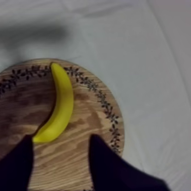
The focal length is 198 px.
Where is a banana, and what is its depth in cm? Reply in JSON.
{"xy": [63, 107], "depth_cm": 33.2}
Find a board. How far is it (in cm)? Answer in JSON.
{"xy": [10, 117], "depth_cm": 34.4}
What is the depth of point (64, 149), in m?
0.367
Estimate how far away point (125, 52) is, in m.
0.404
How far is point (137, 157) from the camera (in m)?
0.411
